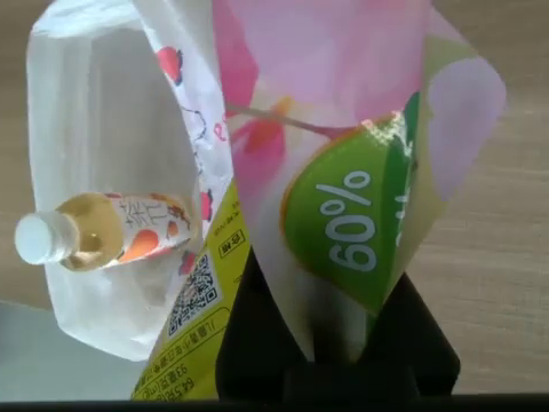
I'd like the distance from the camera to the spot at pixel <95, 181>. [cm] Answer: 39.4 centimetres
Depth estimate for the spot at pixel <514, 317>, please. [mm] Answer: 321 millimetres
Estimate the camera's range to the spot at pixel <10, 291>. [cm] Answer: 53.5 centimetres
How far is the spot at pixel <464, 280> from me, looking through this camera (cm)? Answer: 33.4 centimetres
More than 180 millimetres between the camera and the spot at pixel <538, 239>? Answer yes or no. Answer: yes
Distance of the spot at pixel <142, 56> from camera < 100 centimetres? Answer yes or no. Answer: yes
